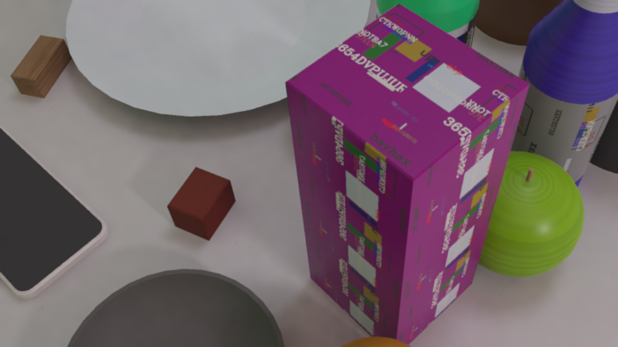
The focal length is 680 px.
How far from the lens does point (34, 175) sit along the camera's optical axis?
0.487 metres

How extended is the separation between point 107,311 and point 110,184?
0.115m

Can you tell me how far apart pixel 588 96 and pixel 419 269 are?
142mm

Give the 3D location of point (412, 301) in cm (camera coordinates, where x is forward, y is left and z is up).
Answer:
(35.3, -5.4, -6.7)

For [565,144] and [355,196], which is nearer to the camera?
[355,196]

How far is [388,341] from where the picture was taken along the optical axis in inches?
13.74

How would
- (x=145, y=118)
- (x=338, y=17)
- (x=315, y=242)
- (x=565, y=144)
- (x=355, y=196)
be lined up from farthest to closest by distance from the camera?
(x=338, y=17) > (x=145, y=118) > (x=565, y=144) > (x=315, y=242) > (x=355, y=196)

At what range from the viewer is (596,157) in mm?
466

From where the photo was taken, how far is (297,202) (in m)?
0.469

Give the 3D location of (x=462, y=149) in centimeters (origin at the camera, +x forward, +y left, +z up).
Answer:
(27.0, -6.1, 0.9)

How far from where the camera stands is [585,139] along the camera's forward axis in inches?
16.00

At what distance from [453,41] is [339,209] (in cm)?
9.5

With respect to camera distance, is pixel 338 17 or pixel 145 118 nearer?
pixel 145 118

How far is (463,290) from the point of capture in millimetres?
418

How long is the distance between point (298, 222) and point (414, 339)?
11.1cm

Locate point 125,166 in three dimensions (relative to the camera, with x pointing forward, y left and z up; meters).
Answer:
(0.498, 0.134, 0.005)

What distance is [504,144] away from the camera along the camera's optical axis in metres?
0.304

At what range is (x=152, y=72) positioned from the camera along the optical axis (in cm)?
54.4

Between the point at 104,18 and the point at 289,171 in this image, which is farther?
the point at 104,18

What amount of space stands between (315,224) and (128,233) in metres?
0.161

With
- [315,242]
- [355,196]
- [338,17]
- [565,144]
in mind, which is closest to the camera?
[355,196]

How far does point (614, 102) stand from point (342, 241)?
0.182 m

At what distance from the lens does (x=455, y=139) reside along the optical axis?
26.4 centimetres
